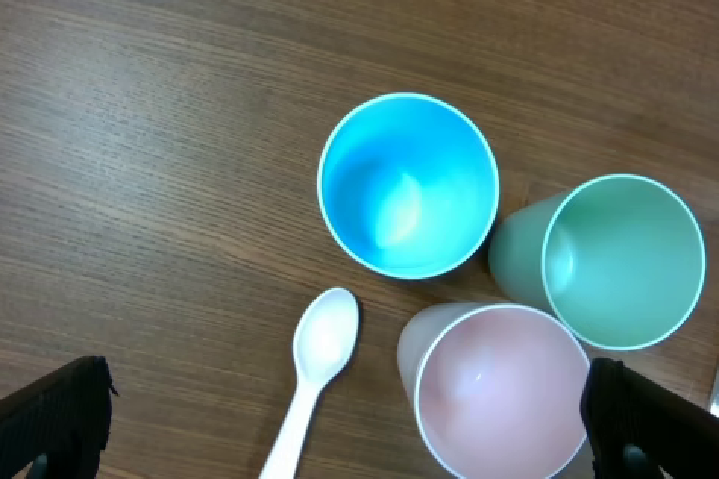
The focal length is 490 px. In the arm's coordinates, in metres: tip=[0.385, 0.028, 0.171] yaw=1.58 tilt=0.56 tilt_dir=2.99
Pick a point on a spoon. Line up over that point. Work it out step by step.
Spoon: pixel (326, 329)
Going straight down, the gripper lands at: (314, 300)
Error right in the picture ≈ 0.007 m
Error up in the picture ≈ -0.015 m
Picture right, in the arm's axes = (cos(yaw), sin(yaw)) = (cos(1.58), sin(1.58)) = (-0.009, 1.000)
Picture up, in the arm's axes = (-sin(yaw), cos(yaw)) = (-1.000, -0.009)
Move = error right · picture right + error up · picture up = 0.007 · (-0.009, 1.000) + (-0.015) · (-1.000, -0.009) = (0.015, 0.007) m
Target = tip + move = (0.385, 0.028) + (0.015, 0.007) = (0.400, 0.035) m
Length of the move = √(0.015² + 0.007²) = 0.017 m
Already lined up (within 0.02 m)? 0.017 < 0.02, so yes
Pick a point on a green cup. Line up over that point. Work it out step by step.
Green cup: pixel (596, 252)
Going straight down, the gripper lands at: (314, 300)
Error right in the picture ≈ 0.157 m
Error up in the picture ≈ 0.028 m
Picture right, in the arm's axes = (cos(yaw), sin(yaw)) = (cos(1.58), sin(1.58)) = (-0.009, 1.000)
Picture up, in the arm's axes = (-sin(yaw), cos(yaw)) = (-1.000, -0.009)
Move = error right · picture right + error up · picture up = 0.157 · (-0.009, 1.000) + 0.028 · (-1.000, -0.009) = (-0.029, 0.157) m
Target = tip + move = (0.385, 0.028) + (-0.029, 0.157) = (0.356, 0.185) m
Length of the move = √((-0.029)² + 0.157²) = 0.160 m
Already lined up (within 0.02 m)? 0.160 ≥ 0.02, so no
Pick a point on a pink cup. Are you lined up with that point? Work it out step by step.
Pink cup: pixel (492, 358)
Going straight down, the gripper lands at: (314, 300)
Error right in the picture ≈ 0.091 m
Error up in the picture ≈ -0.028 m
Picture right, in the arm's axes = (cos(yaw), sin(yaw)) = (cos(1.58), sin(1.58)) = (-0.009, 1.000)
Picture up, in the arm's axes = (-sin(yaw), cos(yaw)) = (-1.000, -0.009)
Move = error right · picture right + error up · picture up = 0.091 · (-0.009, 1.000) + (-0.028) · (-1.000, -0.009) = (0.027, 0.091) m
Target = tip + move = (0.385, 0.028) + (0.027, 0.091) = (0.412, 0.119) m
Length of the move = √(0.027² + 0.091²) = 0.095 m
Lined up (within 0.02 m)? 0.095 ≥ 0.02, so no
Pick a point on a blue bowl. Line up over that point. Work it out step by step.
Blue bowl: pixel (407, 167)
Going straight down, the gripper lands at: (314, 300)
Error right in the picture ≈ 0.051 m
Error up in the picture ≈ 0.075 m
Picture right, in the arm's axes = (cos(yaw), sin(yaw)) = (cos(1.58), sin(1.58)) = (-0.009, 1.000)
Picture up, in the arm's axes = (-sin(yaw), cos(yaw)) = (-1.000, -0.009)
Move = error right · picture right + error up · picture up = 0.051 · (-0.009, 1.000) + 0.075 · (-1.000, -0.009) = (-0.075, 0.050) m
Target = tip + move = (0.385, 0.028) + (-0.075, 0.050) = (0.310, 0.078) m
Length of the move = √((-0.075)² + 0.050²) = 0.090 m
Already lined up (within 0.02 m)? 0.090 ≥ 0.02, so no
